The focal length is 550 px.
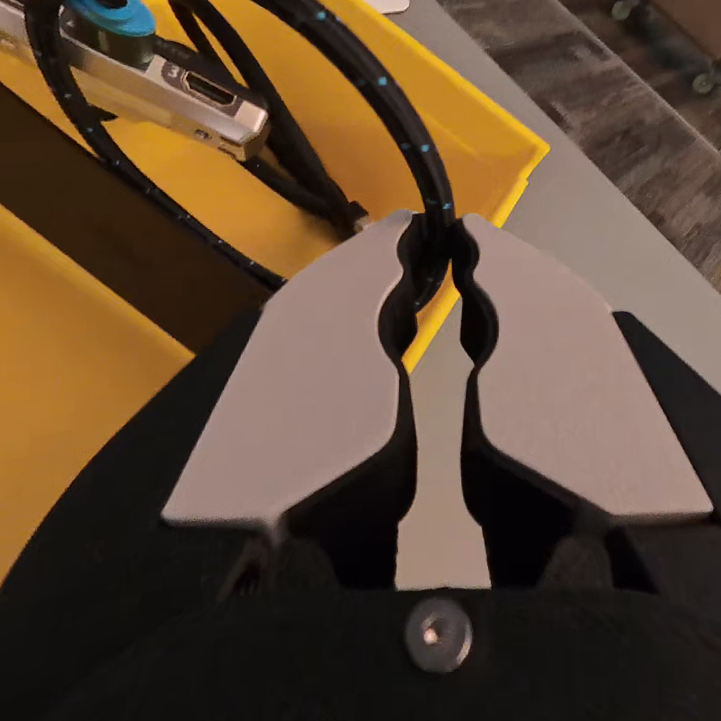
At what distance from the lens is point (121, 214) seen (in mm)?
202

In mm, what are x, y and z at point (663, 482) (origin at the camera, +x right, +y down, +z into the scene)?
(37, 14, 67)

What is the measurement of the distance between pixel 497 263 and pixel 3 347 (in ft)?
0.658

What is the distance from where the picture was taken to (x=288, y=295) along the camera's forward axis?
102mm

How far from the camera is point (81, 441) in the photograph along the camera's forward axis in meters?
0.226

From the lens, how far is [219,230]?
280 mm

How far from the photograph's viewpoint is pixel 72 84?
15.2 centimetres

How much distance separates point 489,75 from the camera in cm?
43.6

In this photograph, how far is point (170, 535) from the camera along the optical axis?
72 millimetres

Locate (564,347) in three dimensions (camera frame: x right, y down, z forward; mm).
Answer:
(33, -2, 85)

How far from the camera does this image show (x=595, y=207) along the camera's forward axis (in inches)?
15.97

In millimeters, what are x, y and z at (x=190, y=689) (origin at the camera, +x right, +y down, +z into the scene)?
(-13, 27, 56)

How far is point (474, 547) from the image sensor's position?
259mm
